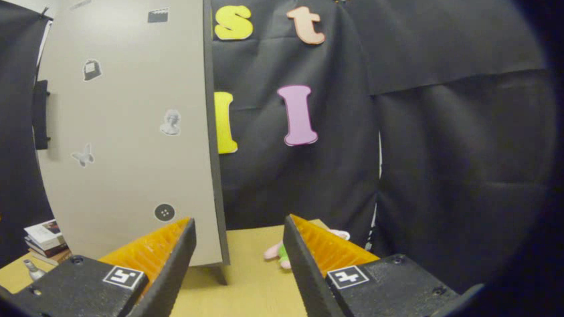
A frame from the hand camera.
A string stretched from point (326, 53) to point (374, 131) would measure 0.551 metres.
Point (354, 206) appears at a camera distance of 1.206 metres.
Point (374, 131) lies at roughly 1.145 metres from the camera.
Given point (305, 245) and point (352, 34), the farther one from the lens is point (352, 34).
